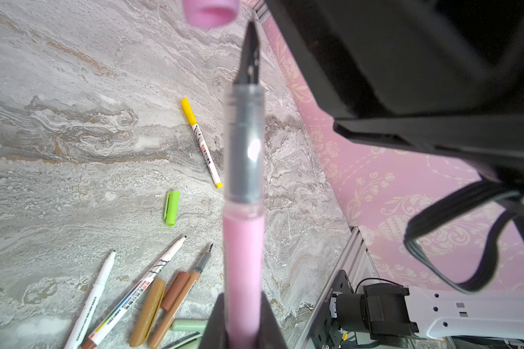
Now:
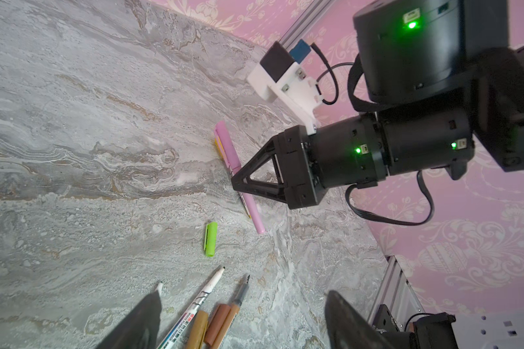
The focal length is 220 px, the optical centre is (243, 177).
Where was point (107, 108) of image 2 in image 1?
[48, 56]
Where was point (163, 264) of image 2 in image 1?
[117, 232]
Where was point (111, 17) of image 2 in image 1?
out of view
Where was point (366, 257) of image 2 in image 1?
[332, 228]
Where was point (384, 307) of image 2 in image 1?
[343, 272]
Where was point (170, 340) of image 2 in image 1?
[123, 307]
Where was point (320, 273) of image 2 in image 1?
[285, 242]
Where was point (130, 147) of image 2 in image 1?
[78, 105]
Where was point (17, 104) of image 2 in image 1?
out of view
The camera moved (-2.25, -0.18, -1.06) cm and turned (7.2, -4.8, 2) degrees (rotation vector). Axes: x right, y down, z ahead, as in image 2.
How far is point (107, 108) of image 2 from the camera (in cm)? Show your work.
In image 1: (48, 56)
Lens distortion: small, but non-square pixels can throw off triangulation
Depth by eye ≈ 28.2 cm
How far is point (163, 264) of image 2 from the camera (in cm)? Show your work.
In image 1: (117, 232)
Lens distortion: small, but non-square pixels can throw off triangulation
Depth by eye ≈ 24.6 cm
